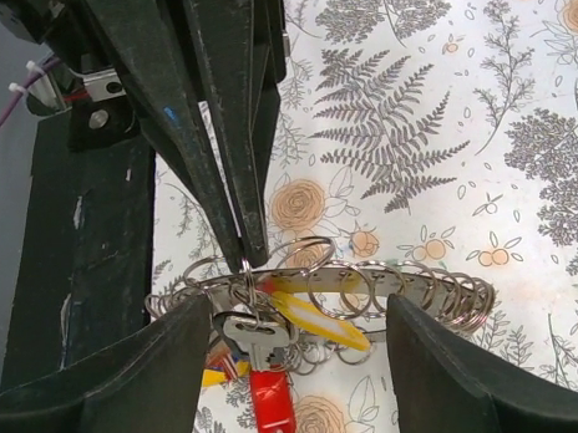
Give me the range from the camera to the surface at <228, 164>.
(1) 9.0 centimeters (2) 14.4 centimeters
(2)
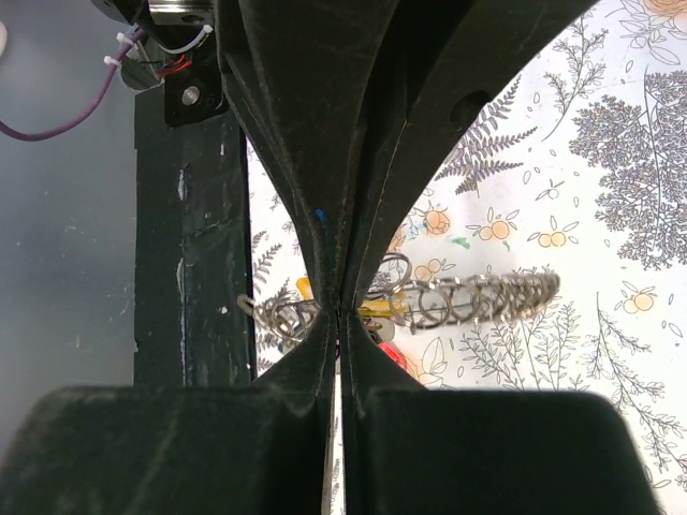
Give me the range from the camera to the surface at <596, 205>.
(1) 27.2 centimeters (2) 14.0 centimeters (3) 52.7 centimeters (4) 7.2 centimeters
(1)
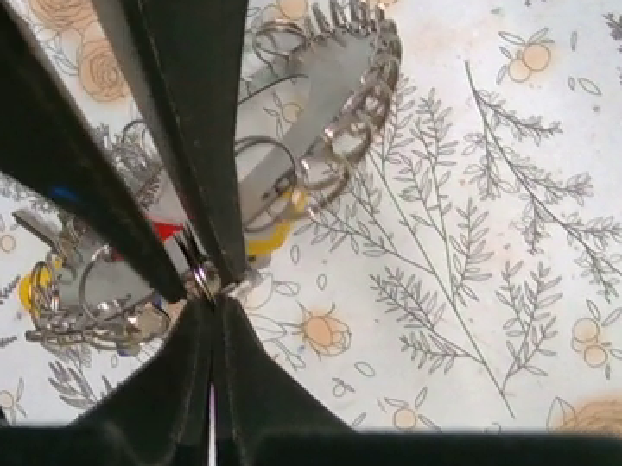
Give me the range from the camera to the surface at <491, 126>.
(1) 26.9 centimeters (2) 52.0 centimeters
(1)
